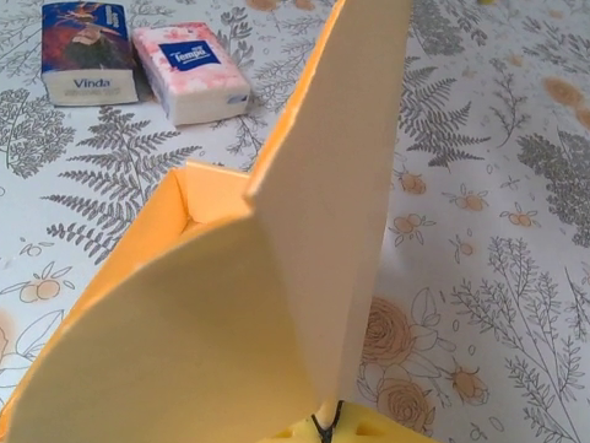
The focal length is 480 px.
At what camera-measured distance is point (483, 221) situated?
0.314 m

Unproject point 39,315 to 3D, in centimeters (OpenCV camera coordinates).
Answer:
(-11.9, 4.4, 22.6)

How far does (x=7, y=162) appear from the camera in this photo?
0.278 metres

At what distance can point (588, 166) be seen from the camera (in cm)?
37.2

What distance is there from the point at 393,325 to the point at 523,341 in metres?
0.077

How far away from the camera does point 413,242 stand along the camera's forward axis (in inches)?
11.53

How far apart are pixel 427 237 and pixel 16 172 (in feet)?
0.794

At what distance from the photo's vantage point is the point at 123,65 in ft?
1.000

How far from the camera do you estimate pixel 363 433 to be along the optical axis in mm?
78

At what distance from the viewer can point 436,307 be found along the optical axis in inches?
10.45

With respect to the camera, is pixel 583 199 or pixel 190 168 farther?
pixel 583 199

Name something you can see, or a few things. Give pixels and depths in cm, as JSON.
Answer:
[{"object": "tissue packs", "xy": [191, 71], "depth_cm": 31.0}]

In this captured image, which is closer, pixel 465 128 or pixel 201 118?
pixel 201 118

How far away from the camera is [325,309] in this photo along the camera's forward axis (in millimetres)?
73

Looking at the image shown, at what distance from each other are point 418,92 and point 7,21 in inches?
12.16

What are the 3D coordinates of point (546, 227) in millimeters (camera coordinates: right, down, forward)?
(173, 4, 321)

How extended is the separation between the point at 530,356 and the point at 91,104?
30.6 centimetres

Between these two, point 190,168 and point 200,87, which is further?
point 200,87
